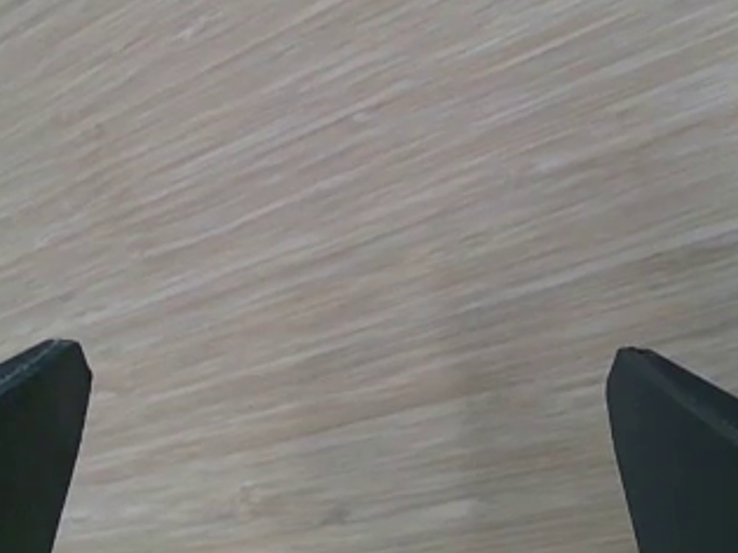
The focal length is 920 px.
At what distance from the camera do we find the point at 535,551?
0.237 m

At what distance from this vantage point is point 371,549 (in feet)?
0.859

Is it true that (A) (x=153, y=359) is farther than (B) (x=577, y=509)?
Yes

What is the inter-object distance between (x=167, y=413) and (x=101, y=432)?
0.106ft

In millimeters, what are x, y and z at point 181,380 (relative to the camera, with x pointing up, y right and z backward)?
(-36, -65, -316)

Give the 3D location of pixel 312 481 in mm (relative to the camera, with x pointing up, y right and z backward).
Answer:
(-62, -17, -278)

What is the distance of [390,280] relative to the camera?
280 mm

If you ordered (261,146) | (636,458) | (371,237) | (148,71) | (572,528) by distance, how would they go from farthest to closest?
(148,71) > (261,146) > (371,237) > (572,528) > (636,458)

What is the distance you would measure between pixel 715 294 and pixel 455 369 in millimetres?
73

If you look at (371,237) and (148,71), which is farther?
(148,71)

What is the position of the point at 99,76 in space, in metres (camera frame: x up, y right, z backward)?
(0.084, -0.113, -0.381)

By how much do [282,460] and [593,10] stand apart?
0.164 meters

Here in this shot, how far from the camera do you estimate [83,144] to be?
376 millimetres

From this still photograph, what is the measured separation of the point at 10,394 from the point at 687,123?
18.8cm

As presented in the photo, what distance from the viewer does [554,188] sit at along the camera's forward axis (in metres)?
0.258

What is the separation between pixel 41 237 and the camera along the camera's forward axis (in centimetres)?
37.5

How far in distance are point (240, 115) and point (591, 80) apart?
131mm

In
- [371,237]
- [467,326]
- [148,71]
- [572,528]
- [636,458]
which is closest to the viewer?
[636,458]

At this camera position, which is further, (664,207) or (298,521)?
(298,521)

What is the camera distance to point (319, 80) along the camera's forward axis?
314mm

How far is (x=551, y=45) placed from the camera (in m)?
0.270

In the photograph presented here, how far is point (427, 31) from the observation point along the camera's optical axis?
0.295 m

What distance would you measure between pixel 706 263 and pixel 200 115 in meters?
0.193
